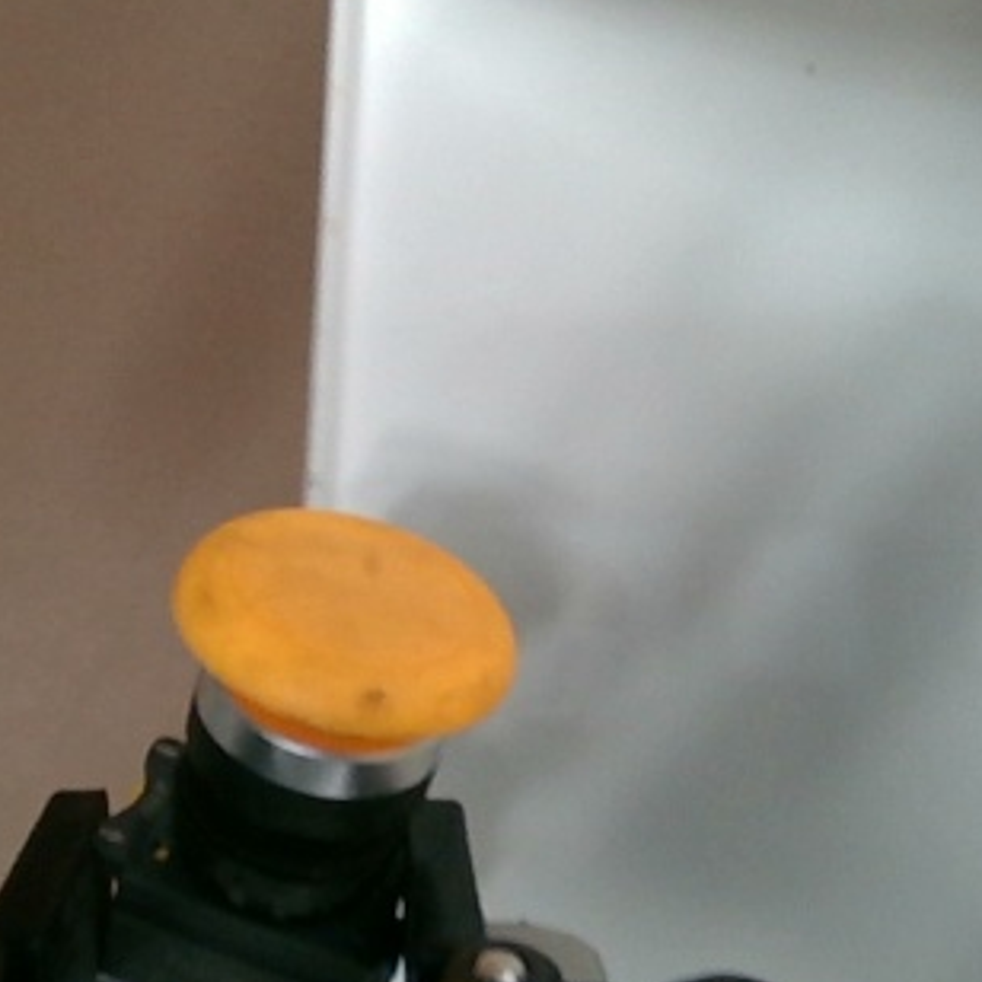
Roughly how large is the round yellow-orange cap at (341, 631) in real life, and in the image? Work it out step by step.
True size: about 4.0 cm
Edges: (177, 580), (508, 684)
Size in pixels = sqrt((508 - 177)^2 + (684 - 580)^2) = 347 px
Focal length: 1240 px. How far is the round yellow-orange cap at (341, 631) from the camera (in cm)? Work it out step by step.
Distance from the camera = focal length * true size / size in pixels = 1240 * 4.0 / 347 = 14.3 cm
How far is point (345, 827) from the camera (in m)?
0.138
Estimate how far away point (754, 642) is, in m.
0.209
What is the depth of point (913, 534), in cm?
19.6
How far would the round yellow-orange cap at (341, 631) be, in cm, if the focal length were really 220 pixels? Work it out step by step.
Distance from the camera = focal length * true size / size in pixels = 220 * 4.0 / 347 = 2.5 cm
